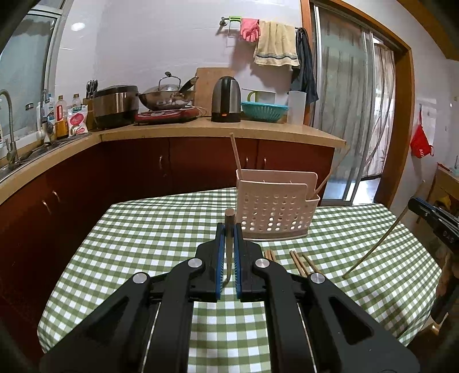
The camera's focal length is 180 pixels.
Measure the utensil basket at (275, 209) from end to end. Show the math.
Real size ≈ 15.4 cm
Opposite edges: (277, 239), (278, 170)
Apparent size = √((278 − 277)² + (239 − 170)²) = 69 px
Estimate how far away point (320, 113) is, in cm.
136.1
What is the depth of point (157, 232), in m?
0.383
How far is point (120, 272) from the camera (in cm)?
26.3
